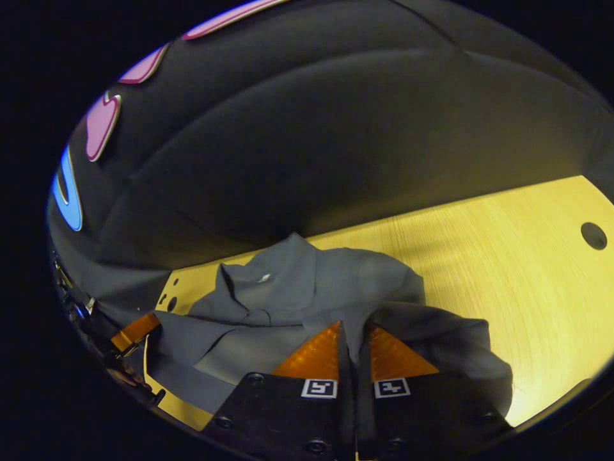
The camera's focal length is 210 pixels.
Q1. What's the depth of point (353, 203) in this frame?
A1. 232 millimetres

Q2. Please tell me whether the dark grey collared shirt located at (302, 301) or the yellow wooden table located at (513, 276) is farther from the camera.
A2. the dark grey collared shirt

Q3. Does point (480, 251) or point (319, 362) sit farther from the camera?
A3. point (480, 251)

